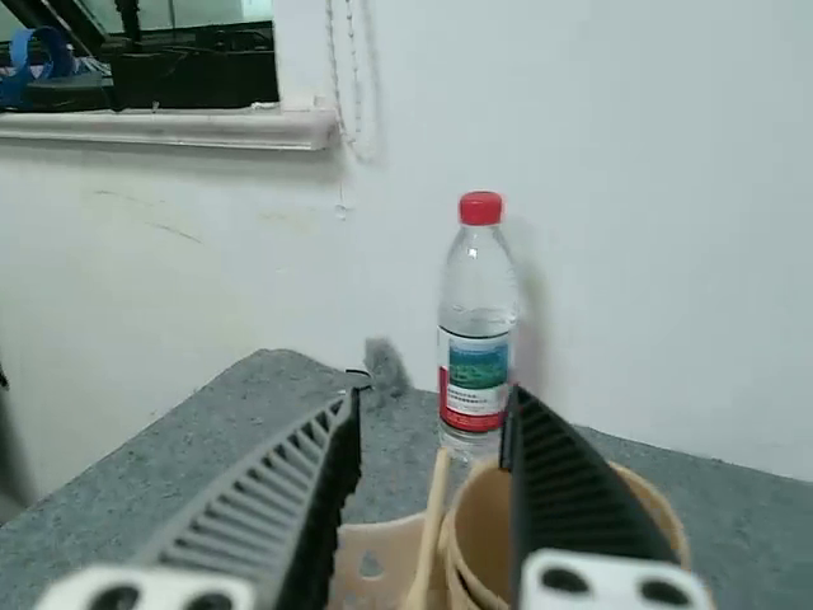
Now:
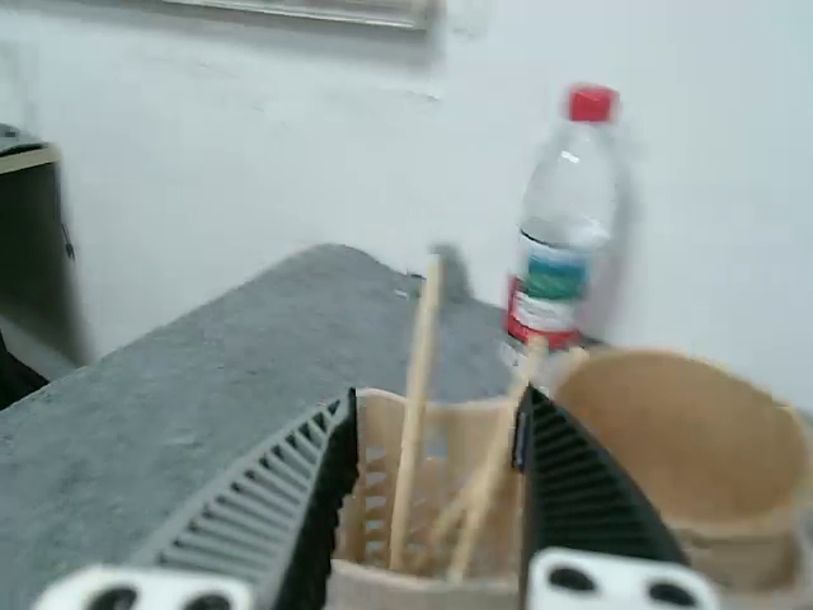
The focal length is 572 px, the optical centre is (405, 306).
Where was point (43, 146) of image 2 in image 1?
out of view
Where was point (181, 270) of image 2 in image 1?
[120, 393]
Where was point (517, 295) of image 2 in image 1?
[447, 386]
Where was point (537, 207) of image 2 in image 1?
[451, 301]
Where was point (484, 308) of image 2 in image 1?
[422, 398]
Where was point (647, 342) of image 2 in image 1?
[577, 411]
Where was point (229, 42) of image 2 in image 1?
[148, 174]
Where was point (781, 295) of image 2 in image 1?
[684, 353]
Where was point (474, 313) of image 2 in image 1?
[413, 404]
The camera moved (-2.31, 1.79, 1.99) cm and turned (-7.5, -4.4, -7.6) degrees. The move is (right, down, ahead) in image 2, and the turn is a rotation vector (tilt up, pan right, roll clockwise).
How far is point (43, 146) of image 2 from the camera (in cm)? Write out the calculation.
Same point in image 1: out of view, so can't triangulate
Depth ≈ 96.2 cm
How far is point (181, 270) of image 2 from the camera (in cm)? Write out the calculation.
Same point in image 1: (120, 393)
Lens distortion: small
With the camera's turn undone = (120, 393) rotated by (7.5, 4.4, 7.6) degrees = (171, 282)
Parallax in y = 282 − 270 = 12 px
Pixels from centre = 282 − 306 = -24 px
Depth = (focal length × move down − pixels from centre × move ahead) ÷ parallax = (572 × 1.79 − (-24) × 1.99) ÷ 12 = (1023.88 − (-47.76)) ÷ 12 = 1071.64 ÷ 12 = 89.3 cm
